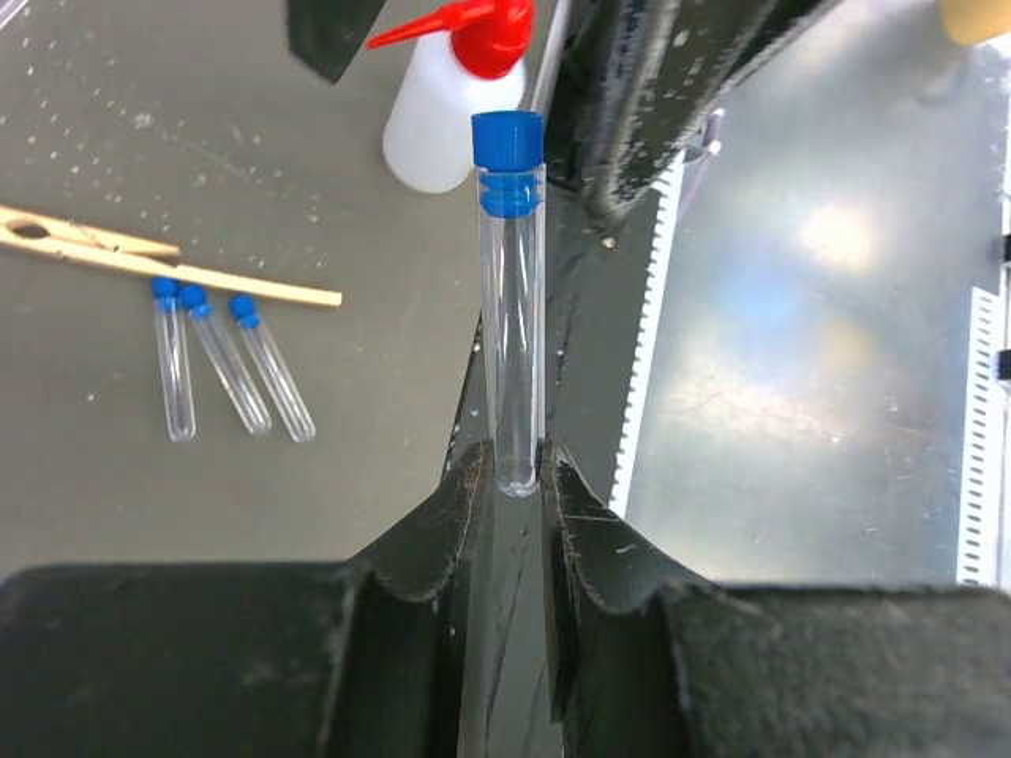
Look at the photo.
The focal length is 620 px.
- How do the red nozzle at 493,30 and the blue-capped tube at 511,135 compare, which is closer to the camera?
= blue-capped tube
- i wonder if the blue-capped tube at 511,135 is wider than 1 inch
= no
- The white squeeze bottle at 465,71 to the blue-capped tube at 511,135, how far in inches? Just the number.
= 8.7
